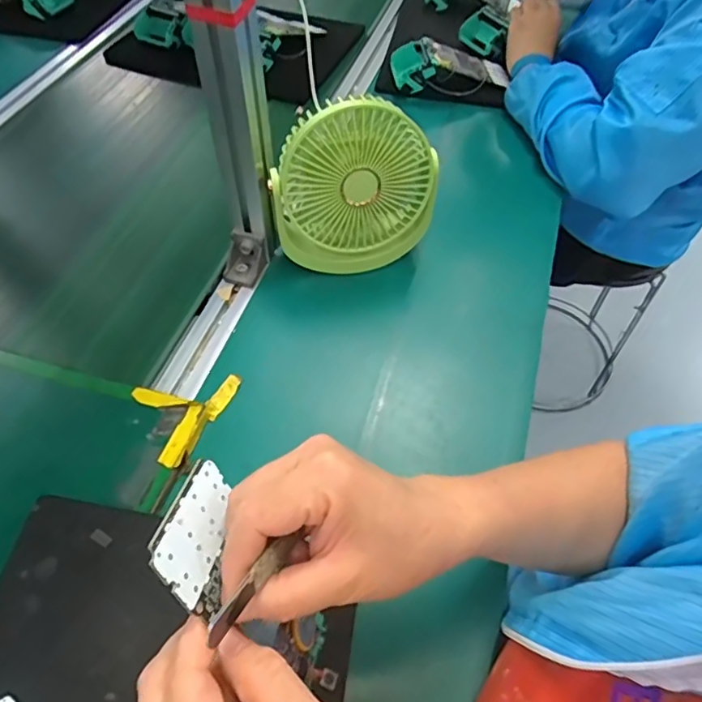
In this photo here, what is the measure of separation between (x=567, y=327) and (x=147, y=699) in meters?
1.51

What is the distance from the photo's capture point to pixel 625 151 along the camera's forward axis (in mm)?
629

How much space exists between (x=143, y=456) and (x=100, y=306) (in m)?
0.25

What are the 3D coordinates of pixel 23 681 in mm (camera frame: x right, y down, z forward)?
(-206, 208, 354)

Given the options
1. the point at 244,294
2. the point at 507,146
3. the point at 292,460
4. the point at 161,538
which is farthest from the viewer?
the point at 507,146

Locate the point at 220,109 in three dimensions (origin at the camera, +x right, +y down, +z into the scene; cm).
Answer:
(-11.3, -20.7, 48.4)

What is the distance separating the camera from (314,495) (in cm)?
24.8

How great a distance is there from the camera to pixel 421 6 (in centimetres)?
95.3

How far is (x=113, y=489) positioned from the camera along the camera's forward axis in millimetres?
446

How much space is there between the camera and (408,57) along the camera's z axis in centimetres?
79.4

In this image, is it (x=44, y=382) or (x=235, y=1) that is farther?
(x=44, y=382)

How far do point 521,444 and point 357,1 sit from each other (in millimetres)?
1008

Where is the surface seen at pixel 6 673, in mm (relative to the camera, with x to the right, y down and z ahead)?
(-218, 204, 357)

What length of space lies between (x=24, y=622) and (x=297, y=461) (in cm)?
25.6

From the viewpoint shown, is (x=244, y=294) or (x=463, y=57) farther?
(x=463, y=57)

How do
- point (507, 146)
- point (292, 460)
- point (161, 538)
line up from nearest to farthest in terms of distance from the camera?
1. point (161, 538)
2. point (292, 460)
3. point (507, 146)

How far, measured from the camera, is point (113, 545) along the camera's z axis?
0.41 m

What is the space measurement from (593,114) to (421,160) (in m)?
0.25

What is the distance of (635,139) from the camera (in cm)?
62.5

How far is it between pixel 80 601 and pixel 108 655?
4.2cm

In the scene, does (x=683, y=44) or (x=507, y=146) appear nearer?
(x=683, y=44)

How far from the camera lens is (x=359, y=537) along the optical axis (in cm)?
25.7

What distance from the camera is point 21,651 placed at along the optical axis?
1.199 feet
